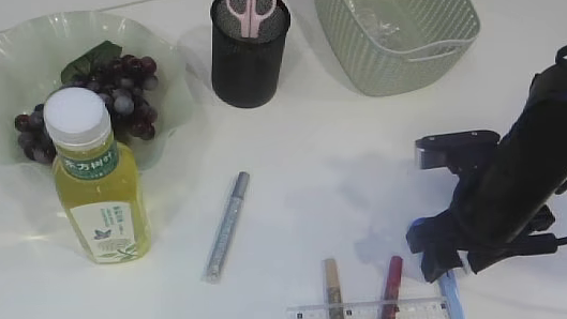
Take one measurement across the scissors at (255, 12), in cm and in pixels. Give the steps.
Actual size ≈ 4.5 cm
Edges: (230, 12), (272, 12)
Size in pixels = 272 − 230 = 42 px
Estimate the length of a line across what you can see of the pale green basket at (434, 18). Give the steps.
Actual size ≈ 17.1 cm
Edges: (329, 41), (473, 41)
Size in pixels = 473 − 329 = 144 px
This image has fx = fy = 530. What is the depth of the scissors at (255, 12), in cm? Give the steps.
Distance = focal length × actual size ÷ size in pixels = 530 × 4.5 ÷ 42 = 56.8 cm
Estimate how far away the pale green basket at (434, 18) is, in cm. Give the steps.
Distance = focal length × actual size ÷ size in pixels = 530 × 17.1 ÷ 144 = 62.9 cm
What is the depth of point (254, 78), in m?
0.579
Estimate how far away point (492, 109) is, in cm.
68.2
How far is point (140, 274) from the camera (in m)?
0.516
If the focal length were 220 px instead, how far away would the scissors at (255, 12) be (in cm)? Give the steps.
Distance = focal length × actual size ÷ size in pixels = 220 × 4.5 ÷ 42 = 23.6 cm
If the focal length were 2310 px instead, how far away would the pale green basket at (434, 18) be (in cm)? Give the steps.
Distance = focal length × actual size ÷ size in pixels = 2310 × 17.1 ÷ 144 = 274.3 cm
